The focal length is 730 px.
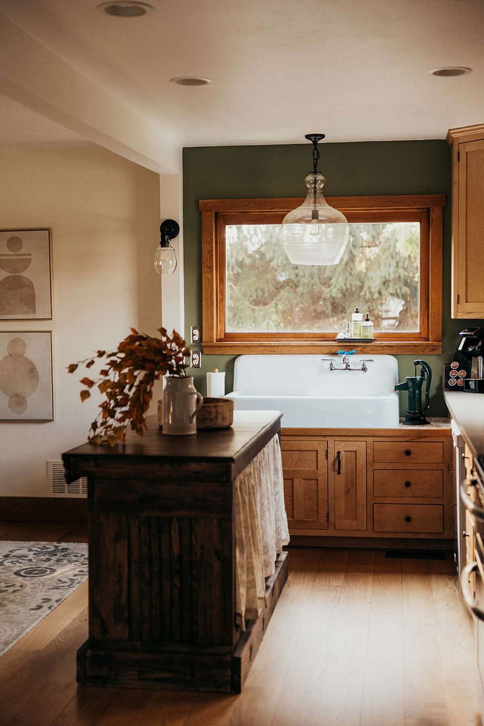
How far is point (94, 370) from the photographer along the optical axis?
4949mm

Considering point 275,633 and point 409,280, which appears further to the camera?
point 409,280

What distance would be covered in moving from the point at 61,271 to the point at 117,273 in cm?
39

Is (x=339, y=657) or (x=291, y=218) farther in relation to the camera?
(x=291, y=218)

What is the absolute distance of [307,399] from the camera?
422 cm

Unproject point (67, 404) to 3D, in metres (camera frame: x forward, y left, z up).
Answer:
(4.95, 1.18, -0.28)

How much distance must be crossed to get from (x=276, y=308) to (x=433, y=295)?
101cm

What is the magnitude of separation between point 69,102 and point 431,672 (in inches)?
106

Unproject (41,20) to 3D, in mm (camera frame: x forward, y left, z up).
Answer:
(2625, 721, 1230)

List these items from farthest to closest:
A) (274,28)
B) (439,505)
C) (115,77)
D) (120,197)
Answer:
(120,197) → (439,505) → (115,77) → (274,28)

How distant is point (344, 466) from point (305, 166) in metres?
1.93

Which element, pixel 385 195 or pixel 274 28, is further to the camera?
pixel 385 195

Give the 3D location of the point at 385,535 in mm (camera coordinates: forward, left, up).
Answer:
(4164, -817, -985)

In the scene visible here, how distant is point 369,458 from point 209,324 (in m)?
1.40

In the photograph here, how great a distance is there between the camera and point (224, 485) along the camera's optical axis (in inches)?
95.1

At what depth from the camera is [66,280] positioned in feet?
16.2

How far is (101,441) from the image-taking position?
2.58 meters

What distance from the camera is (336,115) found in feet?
13.0

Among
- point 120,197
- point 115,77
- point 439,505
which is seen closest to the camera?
point 115,77

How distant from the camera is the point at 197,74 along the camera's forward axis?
10.6 ft

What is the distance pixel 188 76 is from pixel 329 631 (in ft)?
8.17

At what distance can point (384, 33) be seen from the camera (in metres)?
2.74

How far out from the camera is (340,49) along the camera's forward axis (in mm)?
2904
